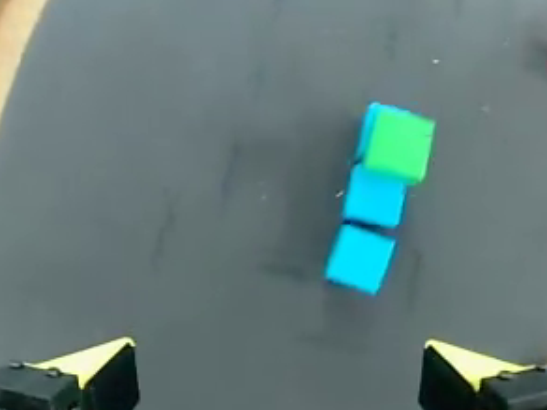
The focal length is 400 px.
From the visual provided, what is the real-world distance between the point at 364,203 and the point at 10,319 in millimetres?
284

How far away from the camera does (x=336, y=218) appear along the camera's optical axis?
244 mm

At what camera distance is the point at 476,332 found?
0.23 m

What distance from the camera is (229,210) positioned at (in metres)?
0.25

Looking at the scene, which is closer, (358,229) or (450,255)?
(358,229)

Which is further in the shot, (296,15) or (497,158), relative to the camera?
(296,15)

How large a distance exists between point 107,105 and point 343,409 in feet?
0.88

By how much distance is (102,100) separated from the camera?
266mm

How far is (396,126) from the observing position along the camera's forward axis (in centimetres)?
18.6

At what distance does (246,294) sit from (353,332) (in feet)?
0.24

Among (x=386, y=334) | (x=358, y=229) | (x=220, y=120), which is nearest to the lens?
(x=358, y=229)

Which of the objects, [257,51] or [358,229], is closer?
[358,229]

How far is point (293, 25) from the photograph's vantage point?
0.26m

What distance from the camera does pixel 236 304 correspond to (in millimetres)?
245

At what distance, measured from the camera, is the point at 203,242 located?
25.0cm

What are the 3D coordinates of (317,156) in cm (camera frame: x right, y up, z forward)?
(2.8, 3.1, 24.8)

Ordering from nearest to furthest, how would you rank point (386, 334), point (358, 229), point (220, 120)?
point (358, 229) → point (386, 334) → point (220, 120)

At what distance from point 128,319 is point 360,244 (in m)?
0.16

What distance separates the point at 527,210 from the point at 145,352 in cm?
28.1

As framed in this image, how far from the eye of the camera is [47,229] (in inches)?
10.29

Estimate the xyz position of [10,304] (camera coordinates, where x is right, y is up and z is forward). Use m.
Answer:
(-0.212, -0.080, 0.260)

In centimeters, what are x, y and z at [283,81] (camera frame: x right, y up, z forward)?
(0.7, 8.3, 25.5)

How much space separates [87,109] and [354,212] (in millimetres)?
206
